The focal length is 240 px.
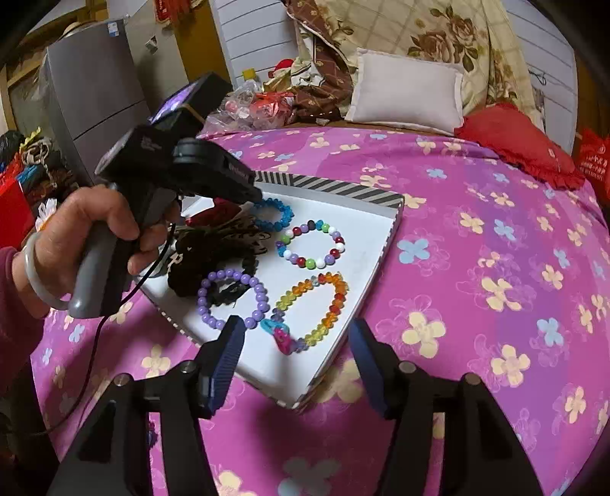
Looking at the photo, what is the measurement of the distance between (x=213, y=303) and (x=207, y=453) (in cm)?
13.8

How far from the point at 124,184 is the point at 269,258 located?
16.0cm

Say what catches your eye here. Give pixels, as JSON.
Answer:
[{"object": "amber bracelet", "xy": [316, 305]}, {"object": "purple bracelet", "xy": [233, 296]}]

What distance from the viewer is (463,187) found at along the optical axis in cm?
28.0

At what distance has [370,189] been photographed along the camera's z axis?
245mm

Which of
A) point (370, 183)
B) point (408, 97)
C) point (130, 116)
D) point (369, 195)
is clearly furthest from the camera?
point (130, 116)

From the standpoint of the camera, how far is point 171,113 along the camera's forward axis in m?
0.134

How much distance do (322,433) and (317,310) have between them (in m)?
0.101

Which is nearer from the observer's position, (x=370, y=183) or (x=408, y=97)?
(x=370, y=183)

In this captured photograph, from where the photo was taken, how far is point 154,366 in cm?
17.8

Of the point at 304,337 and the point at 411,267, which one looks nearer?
the point at 304,337

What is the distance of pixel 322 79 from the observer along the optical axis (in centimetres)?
68.2

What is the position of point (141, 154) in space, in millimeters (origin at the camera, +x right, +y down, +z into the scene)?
(-93, -65, 109)

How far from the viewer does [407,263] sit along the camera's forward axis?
209mm

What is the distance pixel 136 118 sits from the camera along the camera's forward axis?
3.206 feet

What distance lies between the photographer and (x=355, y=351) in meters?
0.106

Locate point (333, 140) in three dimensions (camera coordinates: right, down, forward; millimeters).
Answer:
(86, -264, 459)

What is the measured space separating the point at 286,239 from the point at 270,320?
0.099m
